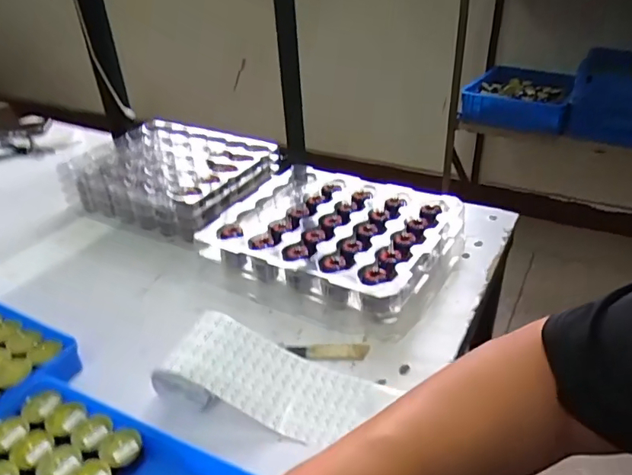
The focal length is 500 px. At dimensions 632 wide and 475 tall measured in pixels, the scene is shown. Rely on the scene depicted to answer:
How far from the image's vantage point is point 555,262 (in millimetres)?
1841

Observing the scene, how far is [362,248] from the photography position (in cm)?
63.6

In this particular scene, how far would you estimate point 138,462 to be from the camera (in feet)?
1.477

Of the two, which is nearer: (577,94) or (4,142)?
(4,142)

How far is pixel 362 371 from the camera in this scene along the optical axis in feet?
1.756

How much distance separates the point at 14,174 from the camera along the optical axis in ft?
3.509

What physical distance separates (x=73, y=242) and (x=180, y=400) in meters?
0.428

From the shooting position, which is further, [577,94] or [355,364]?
[577,94]

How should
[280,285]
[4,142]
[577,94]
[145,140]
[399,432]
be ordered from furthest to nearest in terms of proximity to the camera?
1. [577,94]
2. [4,142]
3. [145,140]
4. [280,285]
5. [399,432]

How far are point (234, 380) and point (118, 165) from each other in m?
0.556

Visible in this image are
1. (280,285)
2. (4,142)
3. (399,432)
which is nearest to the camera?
(399,432)

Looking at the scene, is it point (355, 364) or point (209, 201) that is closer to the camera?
point (355, 364)

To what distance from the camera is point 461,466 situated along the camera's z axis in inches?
13.40

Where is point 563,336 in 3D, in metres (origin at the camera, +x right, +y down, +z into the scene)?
(0.179, 0.072, 0.359)

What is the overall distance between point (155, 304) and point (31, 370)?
17.8 cm

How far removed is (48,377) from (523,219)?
190.0cm

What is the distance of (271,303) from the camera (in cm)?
65.2

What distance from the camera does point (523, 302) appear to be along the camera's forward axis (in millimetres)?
1735

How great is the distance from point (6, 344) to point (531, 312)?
162.3 centimetres

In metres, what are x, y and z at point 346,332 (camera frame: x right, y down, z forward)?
(0.037, 0.113, 0.599)

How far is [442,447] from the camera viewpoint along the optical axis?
332mm

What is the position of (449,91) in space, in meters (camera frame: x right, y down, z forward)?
(0.627, -0.686, 2.356)

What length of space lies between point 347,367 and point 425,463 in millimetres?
225
